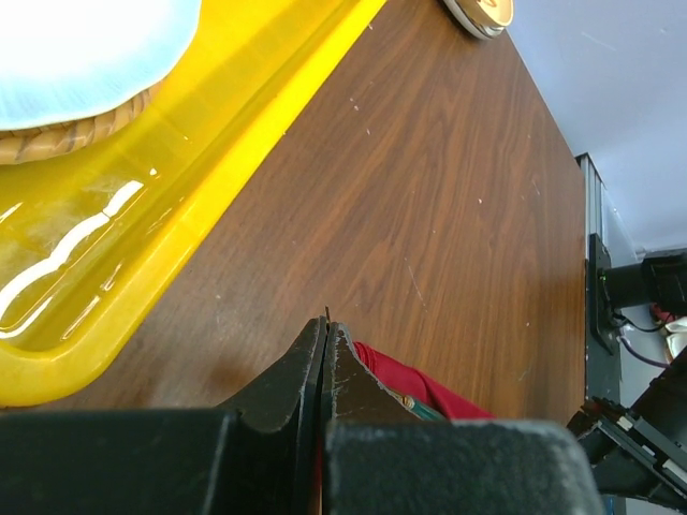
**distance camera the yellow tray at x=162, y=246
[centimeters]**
12.3

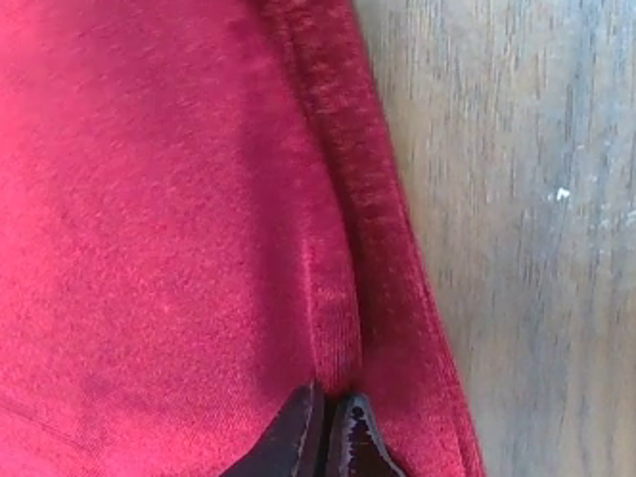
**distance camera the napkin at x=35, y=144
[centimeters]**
14.0

